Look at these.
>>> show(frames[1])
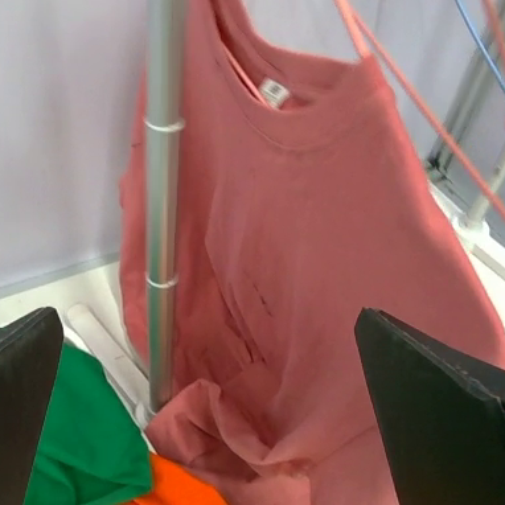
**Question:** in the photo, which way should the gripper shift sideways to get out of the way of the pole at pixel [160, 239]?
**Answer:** Right.

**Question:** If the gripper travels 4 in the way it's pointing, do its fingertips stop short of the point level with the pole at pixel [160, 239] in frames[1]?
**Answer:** Yes.

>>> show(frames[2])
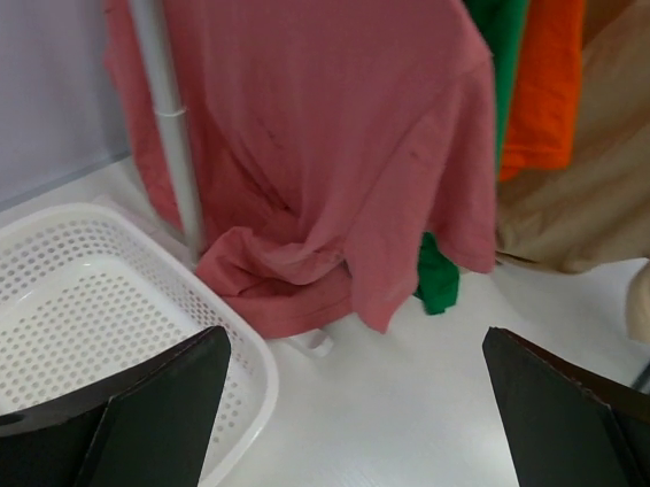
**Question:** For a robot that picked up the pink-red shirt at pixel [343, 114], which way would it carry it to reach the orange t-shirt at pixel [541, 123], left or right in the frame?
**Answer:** Right.

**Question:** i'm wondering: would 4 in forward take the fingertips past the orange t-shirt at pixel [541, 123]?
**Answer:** No.

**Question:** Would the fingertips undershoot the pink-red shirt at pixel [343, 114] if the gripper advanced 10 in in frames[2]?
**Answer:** No.

